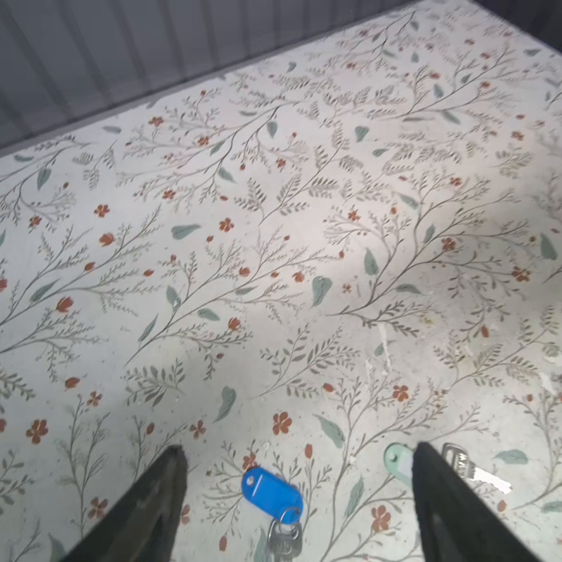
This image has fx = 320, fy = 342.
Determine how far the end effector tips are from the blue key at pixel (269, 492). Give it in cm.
17.4 centimeters
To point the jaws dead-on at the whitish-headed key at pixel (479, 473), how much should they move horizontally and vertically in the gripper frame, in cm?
14.4 centimeters right; 14.8 centimeters down
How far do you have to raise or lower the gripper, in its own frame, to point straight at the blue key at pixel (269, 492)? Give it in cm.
15.1 centimeters down
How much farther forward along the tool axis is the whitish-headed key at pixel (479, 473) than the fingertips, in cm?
9.4 centimeters
